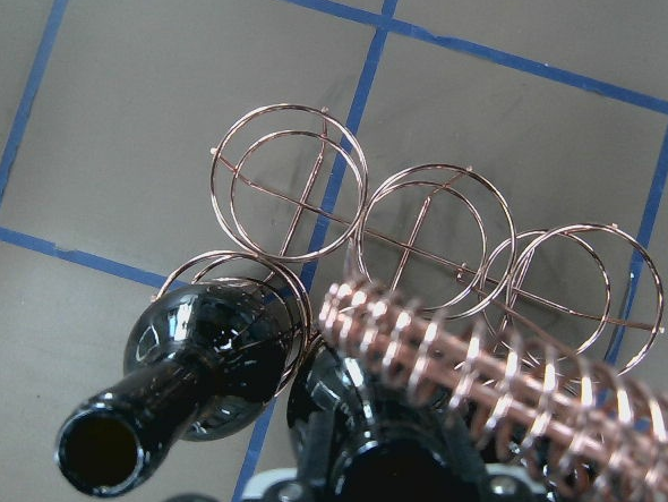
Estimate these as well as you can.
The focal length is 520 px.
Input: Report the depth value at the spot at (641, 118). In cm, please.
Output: Looks like 39.5 centimeters.
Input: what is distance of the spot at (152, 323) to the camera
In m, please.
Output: Around 0.240 meters.
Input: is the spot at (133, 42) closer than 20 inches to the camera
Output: yes
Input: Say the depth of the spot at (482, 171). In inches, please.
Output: Around 15.6 inches.
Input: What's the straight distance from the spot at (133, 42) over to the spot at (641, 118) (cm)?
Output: Approximately 39.6 centimeters.
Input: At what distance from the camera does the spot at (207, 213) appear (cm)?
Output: It's about 40.2 centimeters away.
